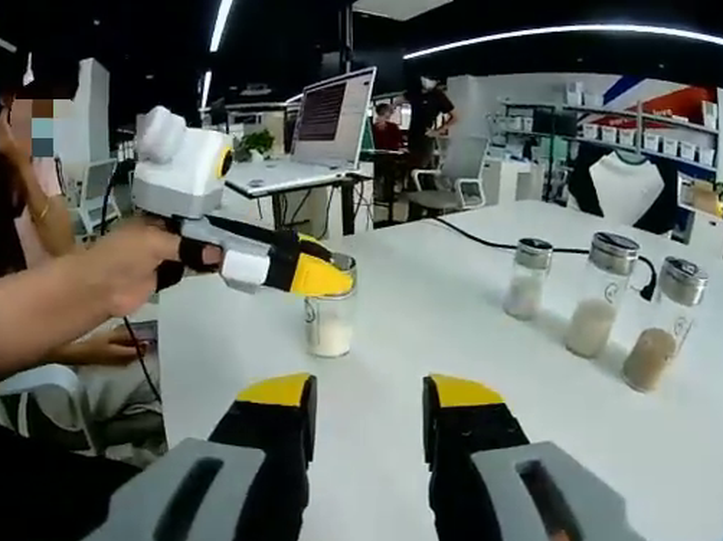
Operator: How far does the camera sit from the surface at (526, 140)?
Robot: 4424 millimeters.
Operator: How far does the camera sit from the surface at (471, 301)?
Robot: 373 millimeters.
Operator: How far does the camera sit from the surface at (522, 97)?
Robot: 4359 millimeters.
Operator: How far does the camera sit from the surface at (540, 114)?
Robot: 2867 millimeters.
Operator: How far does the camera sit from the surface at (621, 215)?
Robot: 774 millimeters.
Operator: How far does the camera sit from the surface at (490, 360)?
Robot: 268 millimeters.
